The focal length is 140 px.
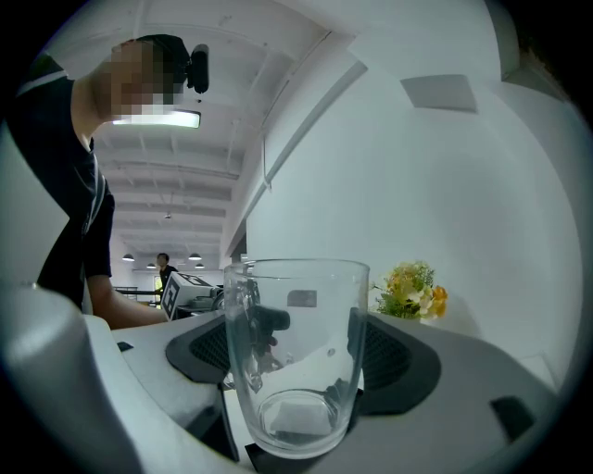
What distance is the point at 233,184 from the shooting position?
127.16 inches

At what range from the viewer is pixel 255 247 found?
1664 millimetres

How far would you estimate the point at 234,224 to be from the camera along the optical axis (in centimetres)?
269.0

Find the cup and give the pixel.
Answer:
(297, 356)

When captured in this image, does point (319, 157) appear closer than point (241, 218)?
Yes

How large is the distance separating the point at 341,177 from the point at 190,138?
2695mm

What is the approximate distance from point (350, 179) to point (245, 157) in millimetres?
2456

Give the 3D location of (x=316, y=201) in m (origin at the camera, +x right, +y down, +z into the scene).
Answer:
(0.111, -0.212, 0.791)

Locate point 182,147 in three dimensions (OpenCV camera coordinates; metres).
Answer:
(-2.089, -1.641, 1.843)

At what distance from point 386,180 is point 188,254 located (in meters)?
6.42

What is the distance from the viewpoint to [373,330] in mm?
63

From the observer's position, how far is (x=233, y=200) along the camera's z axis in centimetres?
308.9

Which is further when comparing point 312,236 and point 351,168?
point 312,236

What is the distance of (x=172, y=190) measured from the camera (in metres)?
2.66

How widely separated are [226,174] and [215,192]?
3.406ft

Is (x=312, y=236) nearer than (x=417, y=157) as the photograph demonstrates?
No

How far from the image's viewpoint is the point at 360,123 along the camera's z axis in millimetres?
536

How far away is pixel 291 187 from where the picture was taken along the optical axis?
1.03 m
